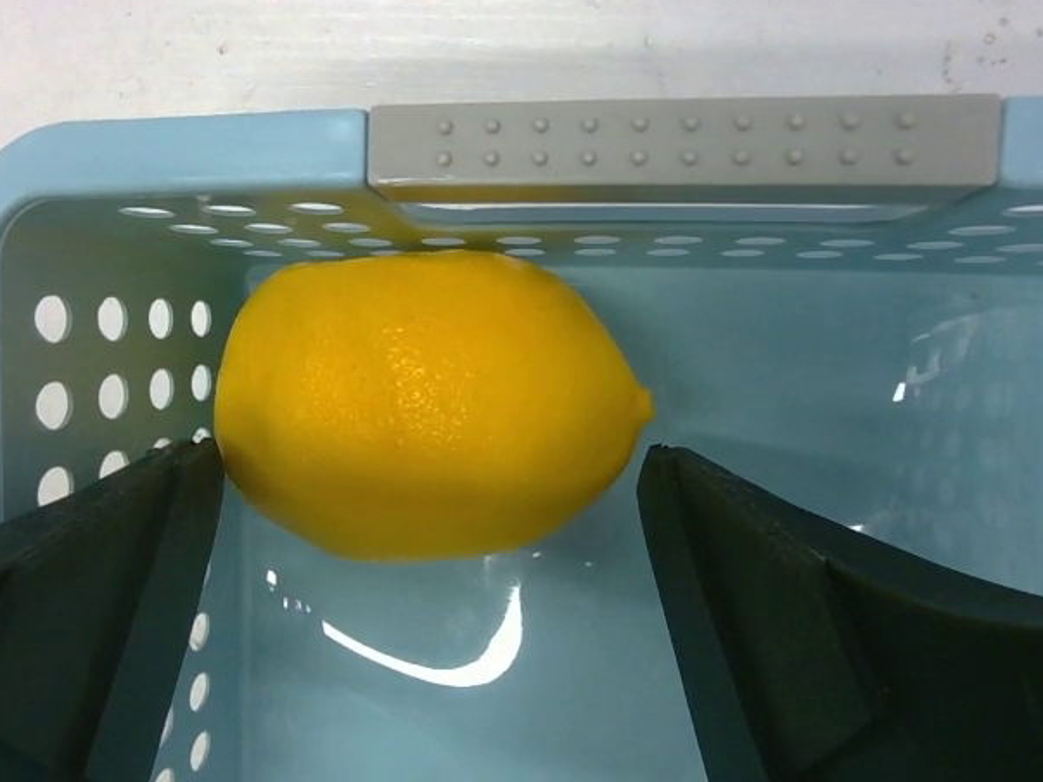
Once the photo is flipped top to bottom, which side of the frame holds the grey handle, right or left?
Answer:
right
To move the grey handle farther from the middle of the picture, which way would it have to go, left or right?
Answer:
right
